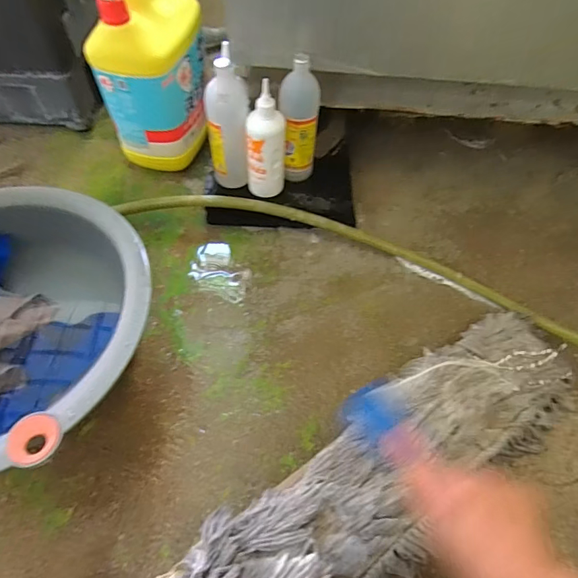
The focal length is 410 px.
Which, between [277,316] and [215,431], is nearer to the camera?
[215,431]

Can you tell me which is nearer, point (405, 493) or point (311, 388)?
point (405, 493)

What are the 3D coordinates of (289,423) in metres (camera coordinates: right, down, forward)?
(0.000, 0.177, 0.538)

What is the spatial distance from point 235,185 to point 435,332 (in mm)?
394

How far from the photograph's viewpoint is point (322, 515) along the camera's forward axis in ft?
1.32

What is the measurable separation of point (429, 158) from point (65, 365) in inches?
28.07

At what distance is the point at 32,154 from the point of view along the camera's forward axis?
30.49 inches

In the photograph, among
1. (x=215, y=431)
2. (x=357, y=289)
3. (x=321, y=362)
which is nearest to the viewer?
(x=215, y=431)

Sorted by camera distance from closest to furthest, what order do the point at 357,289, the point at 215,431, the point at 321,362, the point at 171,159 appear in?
the point at 215,431 → the point at 321,362 → the point at 357,289 → the point at 171,159

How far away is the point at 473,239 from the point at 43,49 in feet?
2.59

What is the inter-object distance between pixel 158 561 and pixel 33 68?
0.77m

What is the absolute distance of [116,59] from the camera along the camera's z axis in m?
0.58

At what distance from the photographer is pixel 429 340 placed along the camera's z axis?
0.60 m

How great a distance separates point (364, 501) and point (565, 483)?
0.28 metres

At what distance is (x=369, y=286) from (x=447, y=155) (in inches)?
13.92

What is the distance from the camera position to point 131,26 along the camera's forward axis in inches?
22.31

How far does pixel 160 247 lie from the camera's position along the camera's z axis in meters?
0.67

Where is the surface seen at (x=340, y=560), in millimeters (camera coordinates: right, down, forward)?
(50, 263, 395)

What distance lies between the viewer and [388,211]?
0.72m

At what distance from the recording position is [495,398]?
51.8cm

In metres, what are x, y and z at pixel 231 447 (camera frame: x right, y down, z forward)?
(-0.073, 0.203, 0.522)

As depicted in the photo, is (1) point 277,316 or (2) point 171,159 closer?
(1) point 277,316

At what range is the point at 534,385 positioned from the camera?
1.706 feet
